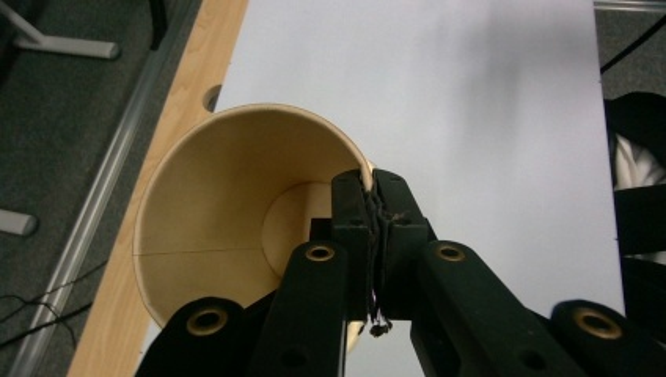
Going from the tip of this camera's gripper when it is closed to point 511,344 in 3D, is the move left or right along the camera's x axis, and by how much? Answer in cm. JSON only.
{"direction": "right", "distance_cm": 1.7}

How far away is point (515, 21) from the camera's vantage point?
0.471 metres

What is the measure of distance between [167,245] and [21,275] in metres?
1.468

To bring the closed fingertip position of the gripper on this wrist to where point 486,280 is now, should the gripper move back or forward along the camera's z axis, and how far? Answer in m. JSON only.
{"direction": "back", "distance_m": 0.047}

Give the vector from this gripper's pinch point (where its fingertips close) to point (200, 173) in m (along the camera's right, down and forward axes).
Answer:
(-0.067, -0.014, 0.035)

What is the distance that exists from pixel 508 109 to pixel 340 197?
0.412 metres

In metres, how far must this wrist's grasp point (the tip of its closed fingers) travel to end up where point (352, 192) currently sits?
0.017

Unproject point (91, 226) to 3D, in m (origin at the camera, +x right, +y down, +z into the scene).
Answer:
(-0.852, 0.134, 1.194)

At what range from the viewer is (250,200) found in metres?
0.180

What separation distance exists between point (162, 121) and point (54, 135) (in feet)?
3.938

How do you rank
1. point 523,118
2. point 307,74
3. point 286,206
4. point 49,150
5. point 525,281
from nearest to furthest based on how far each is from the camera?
point 286,206 < point 525,281 < point 523,118 < point 307,74 < point 49,150

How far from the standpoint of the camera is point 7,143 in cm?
137.1

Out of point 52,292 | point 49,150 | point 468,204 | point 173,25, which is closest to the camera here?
point 468,204

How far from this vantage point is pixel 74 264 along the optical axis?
1.155m

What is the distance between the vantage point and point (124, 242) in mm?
460

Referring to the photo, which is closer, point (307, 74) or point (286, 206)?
point (286, 206)

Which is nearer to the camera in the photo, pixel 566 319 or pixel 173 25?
pixel 566 319

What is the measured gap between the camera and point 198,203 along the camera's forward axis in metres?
0.155

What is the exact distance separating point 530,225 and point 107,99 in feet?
5.150

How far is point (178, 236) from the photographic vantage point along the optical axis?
5.66 inches

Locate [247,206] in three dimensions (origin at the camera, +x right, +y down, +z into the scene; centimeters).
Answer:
(-4.5, 0.9, 18.1)

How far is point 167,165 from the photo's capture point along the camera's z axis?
128mm

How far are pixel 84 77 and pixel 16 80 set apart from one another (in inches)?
12.93

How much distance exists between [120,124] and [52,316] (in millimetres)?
710

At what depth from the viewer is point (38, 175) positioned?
130.0 centimetres

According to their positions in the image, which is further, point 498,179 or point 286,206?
point 498,179

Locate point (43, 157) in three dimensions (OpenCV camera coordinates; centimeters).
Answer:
(-113.6, -12.2, 132.5)
